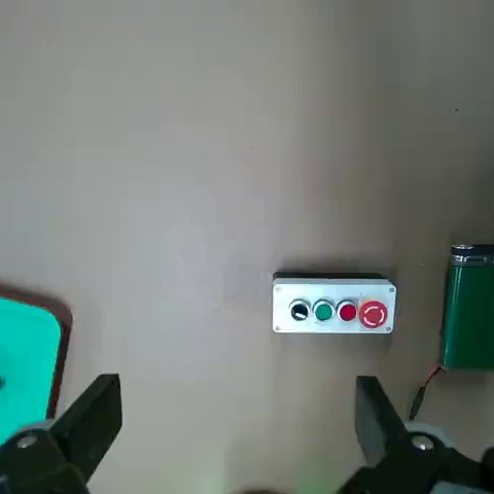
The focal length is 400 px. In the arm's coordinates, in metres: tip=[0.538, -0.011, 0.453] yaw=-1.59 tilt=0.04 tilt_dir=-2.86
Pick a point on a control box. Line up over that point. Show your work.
Control box: pixel (332, 305)
Where the gripper would land: (257, 235)
Error right in the image ~ 0.105 m
Error up in the image ~ -0.089 m
Image right, in the arm's axes = (cos(yaw), sin(yaw)) = (cos(-1.59), sin(-1.59)) = (-0.019, -1.000)
Image up, in the arm's axes = (-sin(yaw), cos(yaw)) = (1.000, -0.019)
Move = error right * image right + error up * image up = 0.105 * (-0.019, -1.000) + (-0.089) * (1.000, -0.019) = (-0.091, -0.103) m
Goal = tip + move = (0.538, -0.011) + (-0.091, -0.103) = (0.447, -0.114) m
Distance to move = sqrt((-0.091)**2 + (-0.103)**2) = 0.137 m
Lined up before moving (within 0.02 m)? 0.137 >= 0.02, so no
